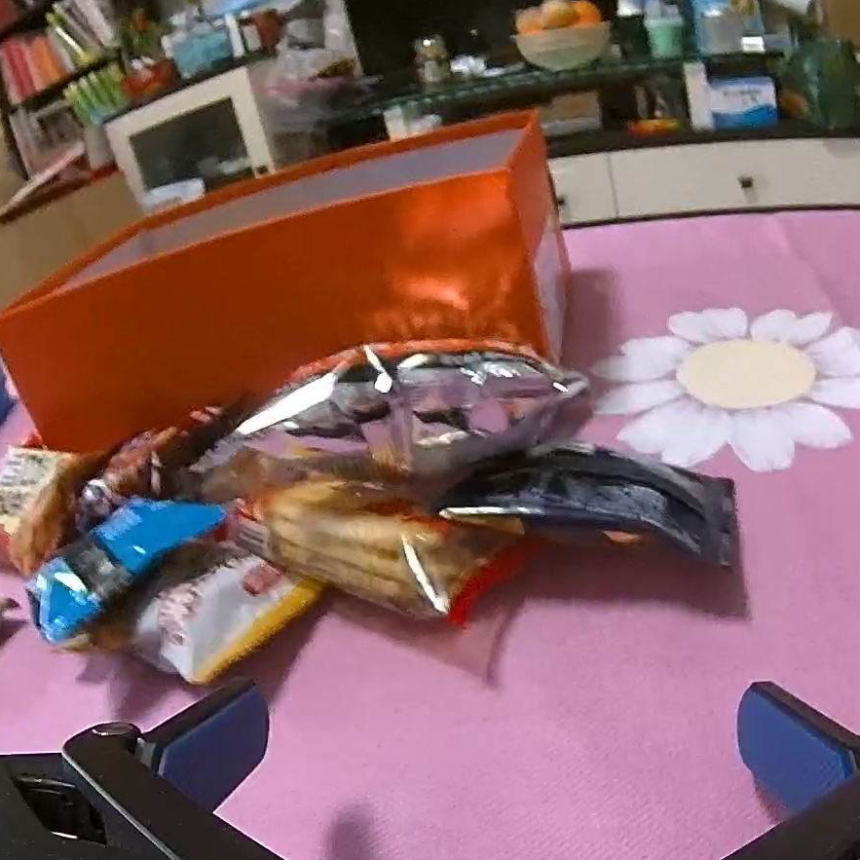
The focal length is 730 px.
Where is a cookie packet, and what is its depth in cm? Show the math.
Position in the image: (567, 488)
Edge pixels: (469, 475), (736, 517)
Apparent size = √((736 - 469)² + (517 - 475)²) = 270 px
Actual size ≈ 8.2 cm
Depth = focal length · actual size / apparent size = 730 · 8.2 / 270 = 22.2 cm
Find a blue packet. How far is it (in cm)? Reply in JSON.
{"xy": [101, 567], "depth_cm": 20.6}
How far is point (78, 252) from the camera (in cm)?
135.7
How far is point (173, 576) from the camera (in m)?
0.213
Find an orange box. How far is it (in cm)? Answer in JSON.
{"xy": [436, 233], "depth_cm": 25.9}
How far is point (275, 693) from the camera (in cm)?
20.4
